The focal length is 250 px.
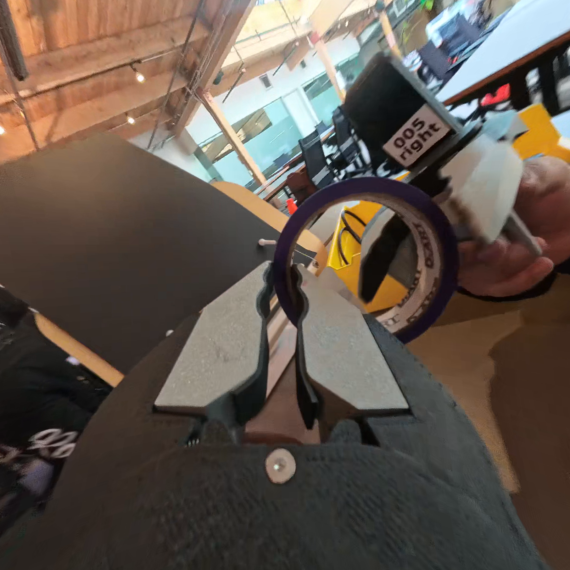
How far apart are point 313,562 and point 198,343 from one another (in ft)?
0.19

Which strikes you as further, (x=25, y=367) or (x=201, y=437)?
(x=25, y=367)

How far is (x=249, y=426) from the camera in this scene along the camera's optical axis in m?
0.33

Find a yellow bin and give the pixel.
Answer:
[347, 261]

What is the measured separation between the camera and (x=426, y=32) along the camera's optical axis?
4.62 meters

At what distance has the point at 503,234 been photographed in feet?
0.54

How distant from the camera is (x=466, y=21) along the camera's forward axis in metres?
3.12

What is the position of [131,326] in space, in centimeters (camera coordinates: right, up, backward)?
(-16.6, -4.6, -27.3)

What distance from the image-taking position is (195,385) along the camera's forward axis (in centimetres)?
6.8

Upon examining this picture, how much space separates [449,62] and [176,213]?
11.465 ft

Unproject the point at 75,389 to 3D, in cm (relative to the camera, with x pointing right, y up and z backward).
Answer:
(-101.9, -51.4, -121.7)

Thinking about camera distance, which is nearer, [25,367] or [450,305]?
[450,305]

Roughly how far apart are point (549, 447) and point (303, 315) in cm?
20.4

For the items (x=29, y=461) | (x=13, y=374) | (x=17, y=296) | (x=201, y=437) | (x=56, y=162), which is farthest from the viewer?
(x=29, y=461)

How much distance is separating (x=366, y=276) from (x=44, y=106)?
5.67m

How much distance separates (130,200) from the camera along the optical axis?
0.37 m

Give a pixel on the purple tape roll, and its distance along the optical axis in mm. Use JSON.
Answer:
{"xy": [366, 260], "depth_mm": 141}

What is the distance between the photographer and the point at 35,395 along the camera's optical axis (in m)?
1.03

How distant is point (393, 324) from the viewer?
5.91 inches
